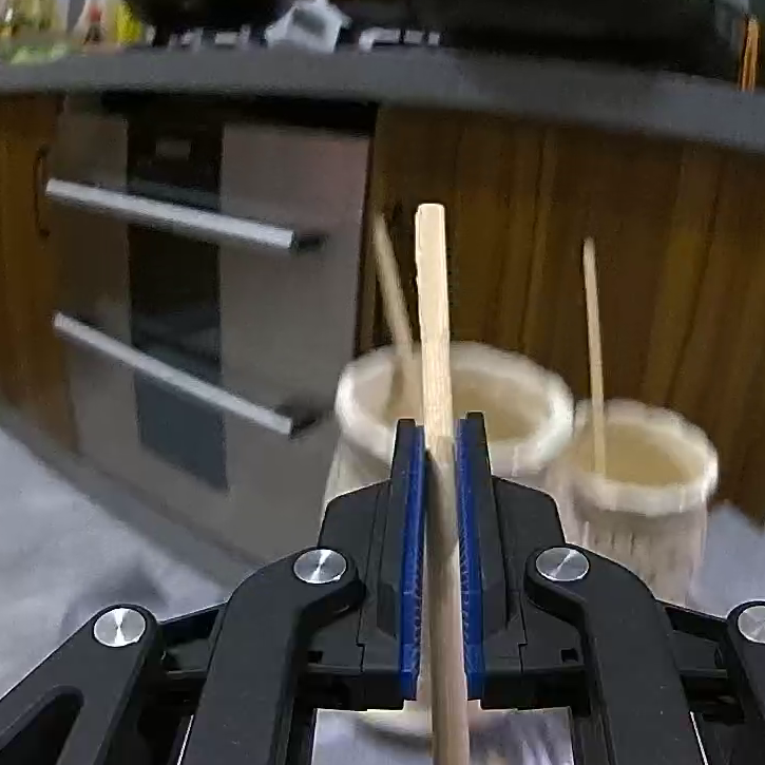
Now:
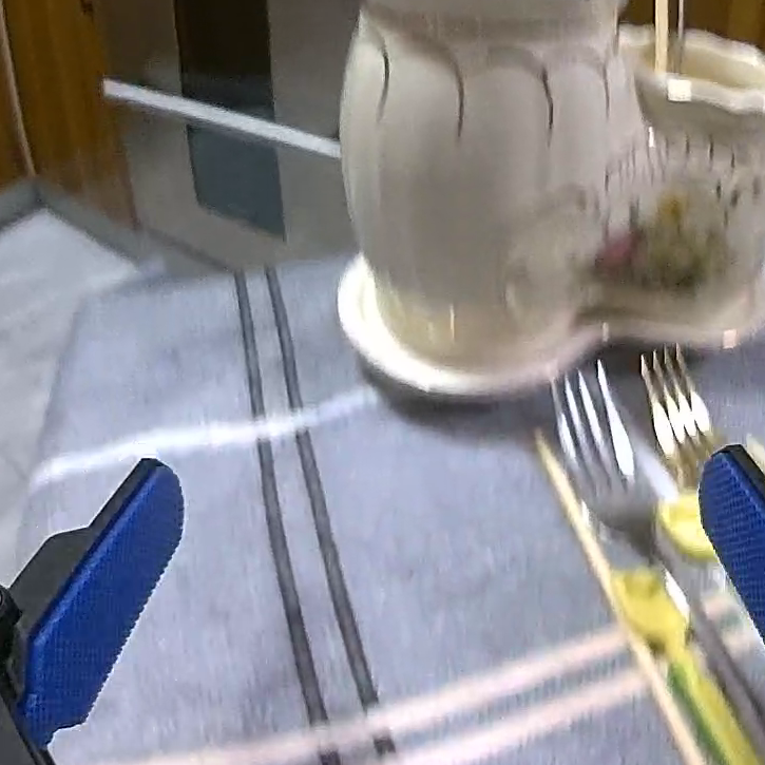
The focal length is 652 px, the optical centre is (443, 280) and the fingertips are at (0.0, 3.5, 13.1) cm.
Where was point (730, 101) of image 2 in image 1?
[649, 505]
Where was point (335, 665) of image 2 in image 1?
out of view
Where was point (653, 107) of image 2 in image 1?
[586, 510]
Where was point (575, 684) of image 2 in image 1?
out of view
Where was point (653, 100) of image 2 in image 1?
[586, 505]
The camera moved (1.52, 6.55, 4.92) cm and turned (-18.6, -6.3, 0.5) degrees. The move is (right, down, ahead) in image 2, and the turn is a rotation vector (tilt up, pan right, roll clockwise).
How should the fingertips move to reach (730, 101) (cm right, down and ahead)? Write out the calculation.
In image 1: (649, 505)
Lens distortion: too large to triangulate
Depth by eye ≈ 18.9 cm
Right of the camera ≈ 9.2 cm
Down from the camera ≈ -5.7 cm
From the fingertips = (right, down, depth) - fingertips = (9.2, -5.7, 18.9) - (0.0, 3.5, 13.1) = (9.2, -9.2, 5.8) cm
Between the fingers? no
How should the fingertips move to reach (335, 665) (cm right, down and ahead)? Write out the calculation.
In image 1: out of view, so can't triangulate
Depth by eye ≈ 15.3 cm
Right of the camera ≈ -3.0 cm
Down from the camera ≈ 10.5 cm
From the fingertips = (right, down, depth) - fingertips = (-3.0, 10.5, 15.3) - (0.0, 3.5, 13.1) = (-3.0, 7.0, 2.2) cm
Between the fingers? no
